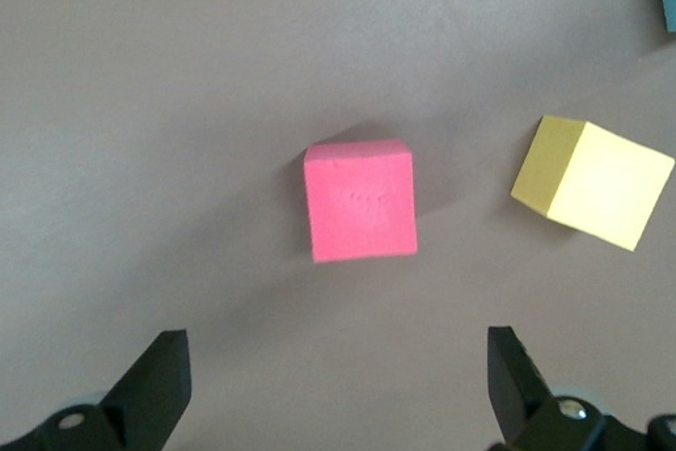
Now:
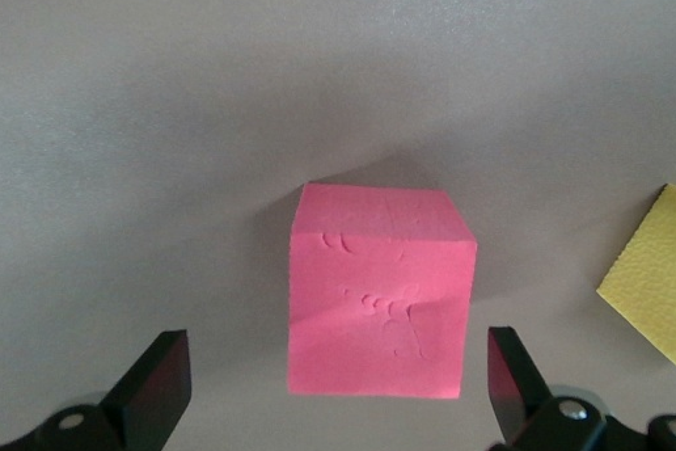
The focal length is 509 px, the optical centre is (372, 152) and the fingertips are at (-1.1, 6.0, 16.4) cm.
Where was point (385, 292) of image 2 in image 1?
[363, 190]
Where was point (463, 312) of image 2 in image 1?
[410, 196]
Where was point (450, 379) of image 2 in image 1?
[409, 240]
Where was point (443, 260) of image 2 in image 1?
[394, 165]
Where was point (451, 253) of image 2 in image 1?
[398, 161]
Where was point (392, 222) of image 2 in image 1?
[364, 152]
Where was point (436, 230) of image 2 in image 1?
[390, 151]
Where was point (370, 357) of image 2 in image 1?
[360, 231]
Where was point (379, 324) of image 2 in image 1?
[362, 210]
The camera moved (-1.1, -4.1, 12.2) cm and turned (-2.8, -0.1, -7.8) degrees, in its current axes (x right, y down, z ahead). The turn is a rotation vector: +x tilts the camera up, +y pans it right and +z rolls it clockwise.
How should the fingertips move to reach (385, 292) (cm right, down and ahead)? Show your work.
In image 1: (363, 190)
Lens distortion: small
With the camera's turn undone = (363, 190) rotated by (2.8, 0.1, 7.8) degrees = (361, 164)
Disparity in y = 164 - 292 = -128 px
Pixels from centre = 164 - 152 = 12 px
Depth = (focal length · move down - pixels from centre · move ahead) / disparity = (509 · (-4.1) - 12 · 12.2) / (-128) = (-2086.9 - 146.4) / (-128) = -2233.3 / (-128) = 17.4 cm
Right of the camera = (x - centre x) · depth / focal length = (385 - 372) · 17.4 / 509 = 0.4 cm
Down from the camera = (y - centre y) · depth / focal length = (292 - 152) · 17.4 / 509 = 4.8 cm
From the fingertips = (right, down, depth) - fingertips = (0.4, 4.8, 17.4) - (-1.1, 6.0, 16.4) = (1.5, -1.2, 1.0) cm
Would the fingertips close on that exact spot? maybe
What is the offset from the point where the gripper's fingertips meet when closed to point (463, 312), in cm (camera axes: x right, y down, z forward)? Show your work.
In image 1: (410, 196)
Lens distortion: small
With the camera's turn undone = (410, 196) rotated by (2.8, 0.1, 7.8) degrees = (406, 176)
Disparity in y = 176 - 312 = -136 px
Pixels from centre = 176 - 152 = 24 px
Depth = (focal length · move down - pixels from centre · move ahead) / disparity = (509 · (-4.1) - 24 · 12.2) / (-136) = (-2086.9 - 292.8) / (-136) = -2379.7 / (-136) = 17.5 cm
Right of the camera = (x - centre x) · depth / focal length = (463 - 372) · 17.5 / 509 = 3.1 cm
Down from the camera = (y - centre y) · depth / focal length = (312 - 152) · 17.5 / 509 = 5.5 cm
From the fingertips = (right, down, depth) - fingertips = (3.1, 5.5, 17.5) - (-1.1, 6.0, 16.4) = (4.2, -0.5, 1.1) cm
Would the fingertips close on that exact spot? maybe
